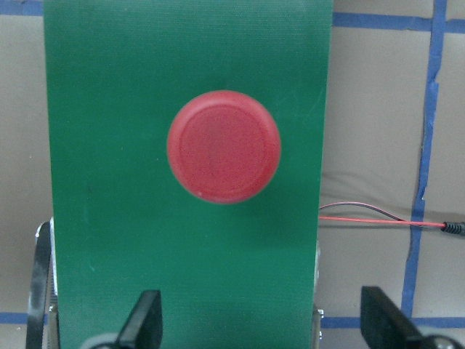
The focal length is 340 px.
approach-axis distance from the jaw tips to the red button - 0.8 centimetres
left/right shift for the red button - 1.6 centimetres to the left
